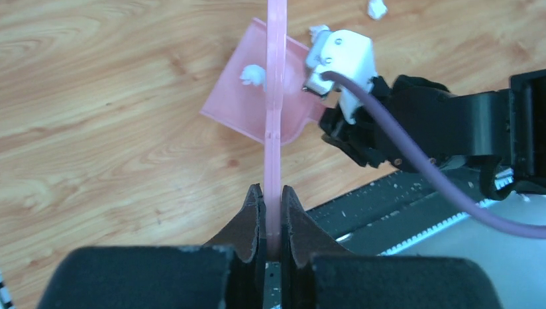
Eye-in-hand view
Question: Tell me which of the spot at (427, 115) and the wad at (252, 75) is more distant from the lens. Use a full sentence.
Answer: Out of the spot at (427, 115) and the wad at (252, 75), the one further from the camera is the wad at (252, 75).

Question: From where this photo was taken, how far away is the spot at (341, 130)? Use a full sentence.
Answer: From the lens, the spot at (341, 130) is about 27.7 cm away.

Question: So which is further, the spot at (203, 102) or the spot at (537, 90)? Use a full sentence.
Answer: Of the spot at (203, 102) and the spot at (537, 90), the one with the larger depth is the spot at (203, 102).

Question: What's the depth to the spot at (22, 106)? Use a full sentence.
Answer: Looking through the camera, the spot at (22, 106) is about 39.7 cm away.

